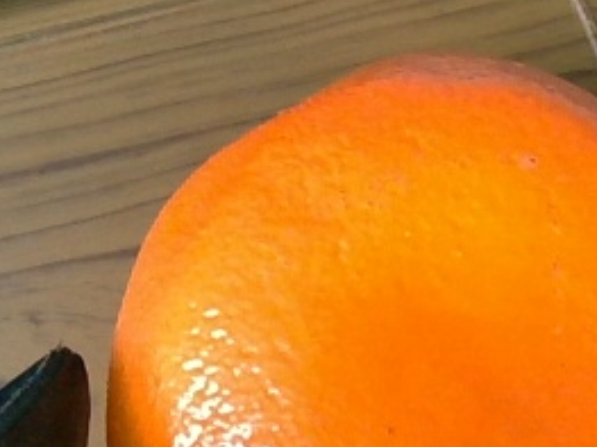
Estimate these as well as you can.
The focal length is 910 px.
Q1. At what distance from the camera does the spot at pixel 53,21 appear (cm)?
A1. Somewhere near 14.2 cm.

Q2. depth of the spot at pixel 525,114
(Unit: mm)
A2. 85 mm from the camera.

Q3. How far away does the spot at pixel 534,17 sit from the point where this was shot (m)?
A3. Approximately 0.152 m.

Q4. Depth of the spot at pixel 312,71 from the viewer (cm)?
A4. It's 14.6 cm away.

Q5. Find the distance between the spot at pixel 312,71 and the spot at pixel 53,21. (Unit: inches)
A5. I'd say 1.6 in.

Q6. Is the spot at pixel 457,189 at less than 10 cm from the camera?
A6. yes

